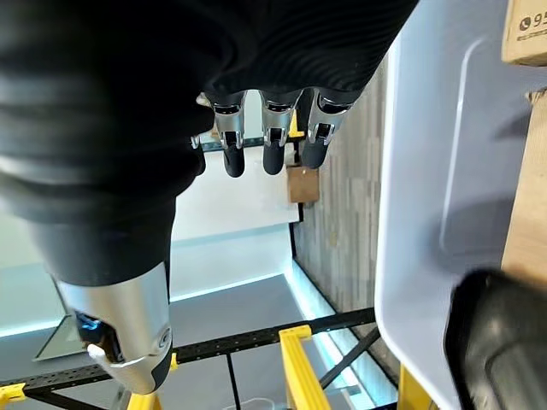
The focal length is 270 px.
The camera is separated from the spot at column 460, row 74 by 26.2 centimetres.
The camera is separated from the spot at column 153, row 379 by 8.7 centimetres.
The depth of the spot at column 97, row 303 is 6.6 centimetres.
